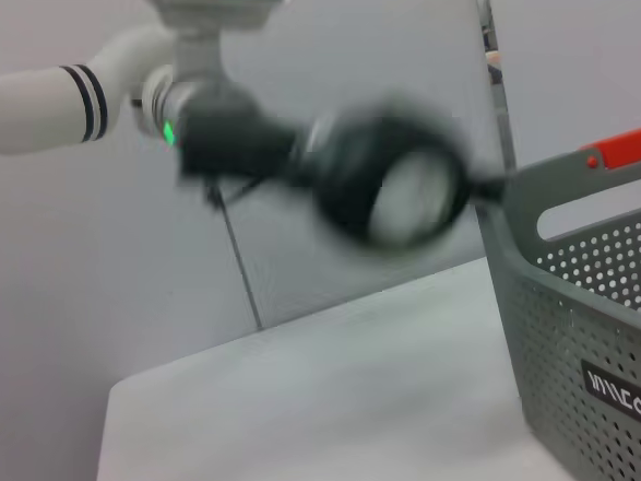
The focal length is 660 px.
Query: Please report the distance between the lens and the small black label at (x=617, y=390). Give it in millimeters. Digits only.
Result: 357
Query: Distance of the spot at (x=474, y=21) from the lens in millimeters? Digits only.
Result: 857
Query: From this vantage point, how far off is the bin at (x=574, y=337) in millimeters? Digits only.
Result: 380
Query: how far away is the bin at (x=574, y=337) from the small black label at (x=617, y=390)
Give it in millimeters. Digits only.
Result: 37
Query: How far into the scene is the spot at (x=493, y=83), counting from the camera in millimeters? Digits only.
Result: 883
Query: Which has the lower depth value, the spot at (x=537, y=149) or the spot at (x=637, y=317)?
Result: spot at (x=637, y=317)
Query: Please report the distance between the lens and the spot at (x=333, y=112). Give it in millimeters. Digits only.
Result: 845
